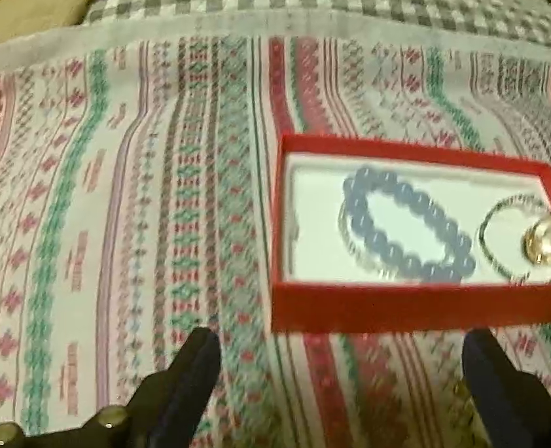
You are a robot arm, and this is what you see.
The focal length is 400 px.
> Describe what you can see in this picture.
A red-sided box with a white inside holds a blue-grey beaded bracelet and other jewellery, resting on a cloth with red and green patterned stripes, with two dark gripper fingers at the bottom.
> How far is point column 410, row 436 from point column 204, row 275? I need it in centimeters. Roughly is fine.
14
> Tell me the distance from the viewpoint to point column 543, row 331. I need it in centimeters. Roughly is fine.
21
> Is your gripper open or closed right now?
The gripper is open, with its two fingers well apart.
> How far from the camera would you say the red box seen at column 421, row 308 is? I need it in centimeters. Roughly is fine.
18
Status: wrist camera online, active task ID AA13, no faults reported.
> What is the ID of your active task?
Task ID AA13.
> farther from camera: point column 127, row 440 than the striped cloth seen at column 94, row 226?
no
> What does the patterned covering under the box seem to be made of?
It seems to be made of woven fabric.
